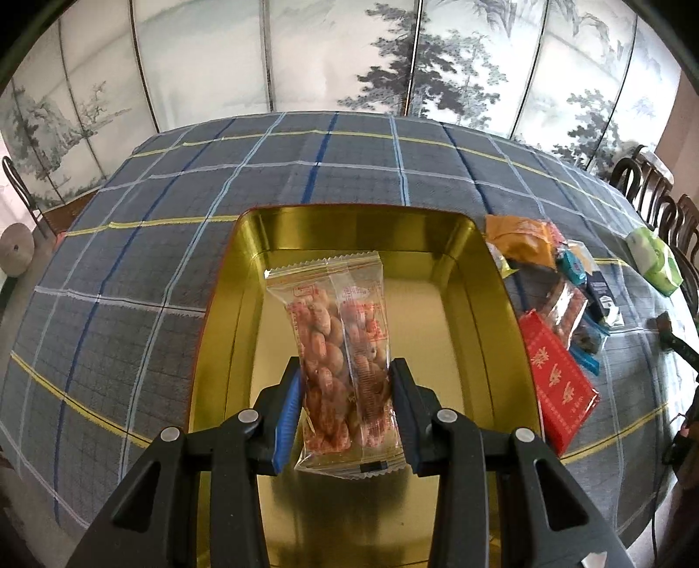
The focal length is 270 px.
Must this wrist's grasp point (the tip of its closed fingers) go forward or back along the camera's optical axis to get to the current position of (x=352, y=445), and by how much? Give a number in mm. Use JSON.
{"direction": "back", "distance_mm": 24}

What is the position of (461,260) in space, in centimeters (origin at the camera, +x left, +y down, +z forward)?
(-9.3, -3.0, 20.6)

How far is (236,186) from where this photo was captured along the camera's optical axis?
28.1 cm

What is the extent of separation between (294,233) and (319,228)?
21mm

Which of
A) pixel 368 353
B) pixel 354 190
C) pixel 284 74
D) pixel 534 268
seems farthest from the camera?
pixel 284 74

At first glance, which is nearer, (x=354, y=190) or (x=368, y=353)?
(x=368, y=353)

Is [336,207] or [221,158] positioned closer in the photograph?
[336,207]

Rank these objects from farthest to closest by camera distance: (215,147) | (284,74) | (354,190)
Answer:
(284,74) → (215,147) → (354,190)

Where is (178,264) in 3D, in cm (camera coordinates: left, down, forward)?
(15.9, -3.0, 21.4)

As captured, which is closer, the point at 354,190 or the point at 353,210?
the point at 353,210

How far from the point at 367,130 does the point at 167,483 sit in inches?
18.44

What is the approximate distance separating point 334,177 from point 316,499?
0.30 meters

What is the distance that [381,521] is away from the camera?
0.12 metres

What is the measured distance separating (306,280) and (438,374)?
0.368 ft

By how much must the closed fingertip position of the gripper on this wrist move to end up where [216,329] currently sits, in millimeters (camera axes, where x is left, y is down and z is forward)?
(76, -16, 11)

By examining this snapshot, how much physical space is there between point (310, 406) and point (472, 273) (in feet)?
0.50

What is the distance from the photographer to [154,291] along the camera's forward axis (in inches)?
7.74

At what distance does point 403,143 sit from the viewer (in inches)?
14.03

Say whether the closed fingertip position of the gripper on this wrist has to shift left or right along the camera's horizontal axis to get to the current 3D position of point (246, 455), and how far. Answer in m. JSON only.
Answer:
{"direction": "left", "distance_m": 0.027}

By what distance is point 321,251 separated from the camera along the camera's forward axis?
221 mm

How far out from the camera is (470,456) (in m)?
0.06

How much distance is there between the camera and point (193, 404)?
0.354ft

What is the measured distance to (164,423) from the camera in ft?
0.46

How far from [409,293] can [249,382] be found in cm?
13.3

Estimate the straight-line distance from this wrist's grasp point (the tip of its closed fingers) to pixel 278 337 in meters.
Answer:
0.07

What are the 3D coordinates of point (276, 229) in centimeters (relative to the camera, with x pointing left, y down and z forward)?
(5.6, -5.3, 19.9)

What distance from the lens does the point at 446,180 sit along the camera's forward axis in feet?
0.99
